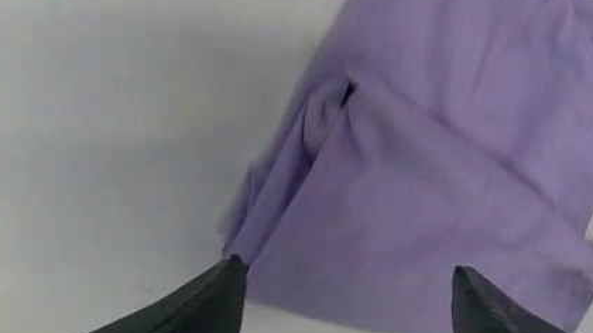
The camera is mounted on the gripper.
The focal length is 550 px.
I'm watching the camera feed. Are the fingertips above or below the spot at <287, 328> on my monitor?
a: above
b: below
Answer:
a
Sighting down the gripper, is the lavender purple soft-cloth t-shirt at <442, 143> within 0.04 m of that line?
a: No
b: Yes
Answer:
a
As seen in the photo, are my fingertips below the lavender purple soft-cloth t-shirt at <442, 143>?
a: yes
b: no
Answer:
a
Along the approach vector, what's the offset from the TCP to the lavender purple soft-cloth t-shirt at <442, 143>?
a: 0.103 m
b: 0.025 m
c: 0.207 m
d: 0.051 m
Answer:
a
